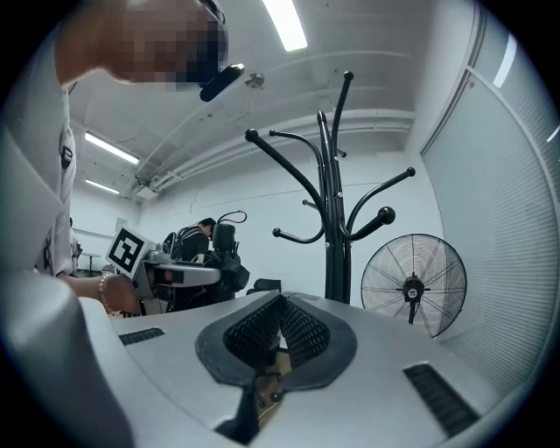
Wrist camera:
In this image, point x=262, y=194 is behind point x=354, y=222 by roughly 0.51 m.
In this image, point x=297, y=210 is behind point x=332, y=289 by roughly 1.40 m.
In this image, point x=216, y=219 is behind point x=340, y=220 by roughly 1.82 m.
